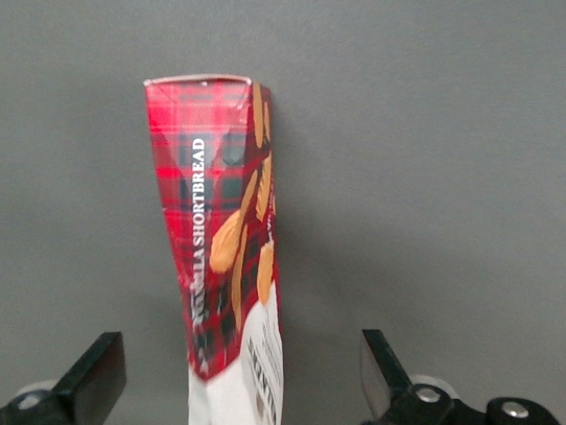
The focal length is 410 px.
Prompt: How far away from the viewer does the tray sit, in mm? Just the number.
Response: no tray in view

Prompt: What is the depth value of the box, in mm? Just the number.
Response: 160

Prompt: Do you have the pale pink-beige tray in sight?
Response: no

